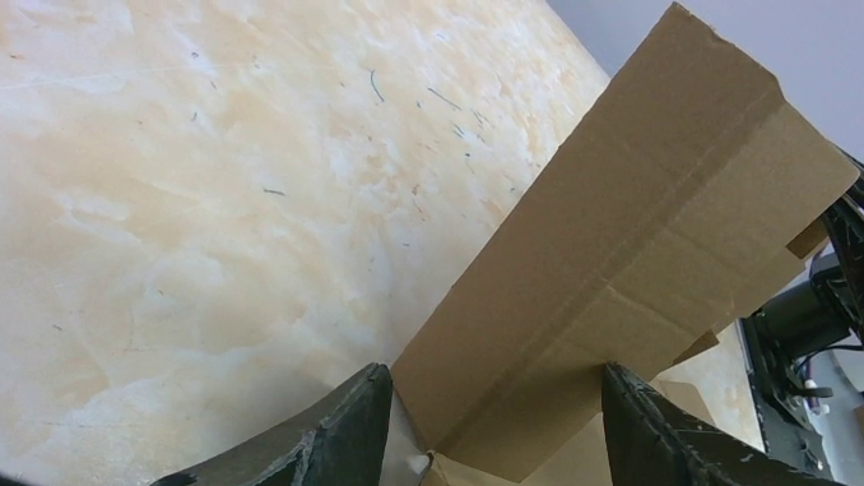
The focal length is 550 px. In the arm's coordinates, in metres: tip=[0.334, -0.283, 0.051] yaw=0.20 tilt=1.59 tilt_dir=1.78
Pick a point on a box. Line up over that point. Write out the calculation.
Box: at (658, 204)
Where the gripper would land: (493, 377)
Offset right in the picture: about -0.002 m
Offset up in the picture: about 0.015 m
Picture right, in the arm's axes = (cos(yaw), sin(yaw)) = (cos(0.20), sin(0.20)) = (0.980, 0.199)
Picture up, in the arm's axes = (-sin(yaw), cos(yaw)) = (-0.199, 0.980)
Move = offset right * picture right + offset up * picture up = -0.002 * (0.980, 0.199) + 0.015 * (-0.199, 0.980) = (-0.005, 0.014) m
New position = tip + move = (0.334, -0.283) + (-0.005, 0.014) = (0.329, -0.269) m
Length of the move = sqrt((-0.005)^2 + 0.014^2) = 0.015 m
Lined up before the move (within 0.02 m)? 0.015 < 0.02, so yes
